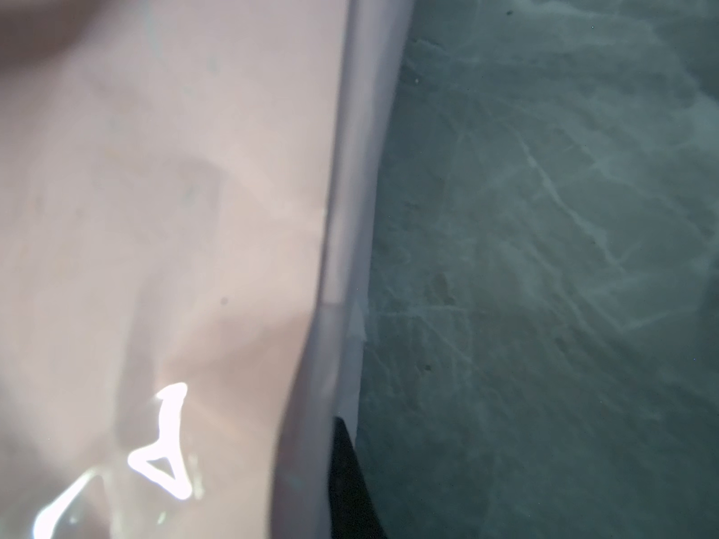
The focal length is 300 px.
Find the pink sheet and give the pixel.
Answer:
[114,234]

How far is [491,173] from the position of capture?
0.111 m

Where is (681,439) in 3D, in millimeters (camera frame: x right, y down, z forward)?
(87, 43, 95)

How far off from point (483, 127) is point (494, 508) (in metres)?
0.116

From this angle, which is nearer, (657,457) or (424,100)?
(657,457)

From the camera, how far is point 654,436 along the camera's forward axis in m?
0.096

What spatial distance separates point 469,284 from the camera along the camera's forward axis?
10.8 cm

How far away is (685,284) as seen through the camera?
100mm

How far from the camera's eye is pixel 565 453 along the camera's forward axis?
0.321 ft

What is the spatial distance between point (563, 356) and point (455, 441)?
0.041 metres

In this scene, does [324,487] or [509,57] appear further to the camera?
[509,57]

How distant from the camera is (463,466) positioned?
3.97 inches

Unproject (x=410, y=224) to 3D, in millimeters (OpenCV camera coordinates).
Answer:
(18, -15, 112)

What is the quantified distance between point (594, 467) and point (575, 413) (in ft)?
0.044

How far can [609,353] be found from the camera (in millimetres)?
100

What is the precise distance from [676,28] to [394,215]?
0.347 ft

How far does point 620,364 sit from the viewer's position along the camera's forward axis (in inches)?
3.90
